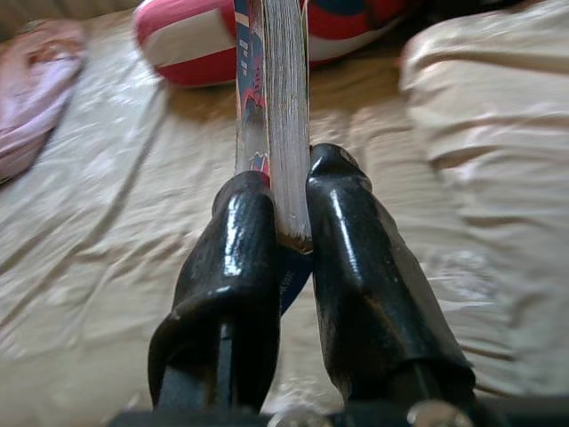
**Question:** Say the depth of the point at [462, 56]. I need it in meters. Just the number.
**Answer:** 0.498

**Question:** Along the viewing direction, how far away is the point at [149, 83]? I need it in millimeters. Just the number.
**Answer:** 911

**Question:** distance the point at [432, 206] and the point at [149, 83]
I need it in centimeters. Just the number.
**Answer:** 77.0

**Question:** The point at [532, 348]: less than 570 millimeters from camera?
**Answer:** Yes.

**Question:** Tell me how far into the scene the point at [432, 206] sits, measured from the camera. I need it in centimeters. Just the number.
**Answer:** 47.0

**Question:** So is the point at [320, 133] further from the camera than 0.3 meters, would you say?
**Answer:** Yes.

